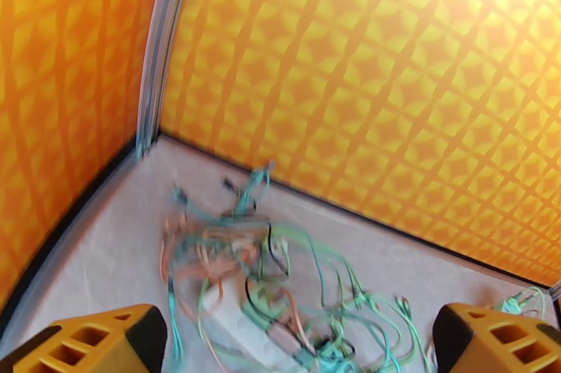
If columns are counted from the image's left edge, is the strip at pixel (x=237, y=310)'s column number minus the teal plug at pixel (x=330, y=358)'s negative or positive? Return JSON. -> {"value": "negative"}
If one person said the strip at pixel (x=237, y=310) is left of the teal plug at pixel (x=330, y=358) and another said the teal plug at pixel (x=330, y=358) is left of the strip at pixel (x=237, y=310), which claim would be right, the first claim or the second claim? Return JSON. -> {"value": "the first claim"}
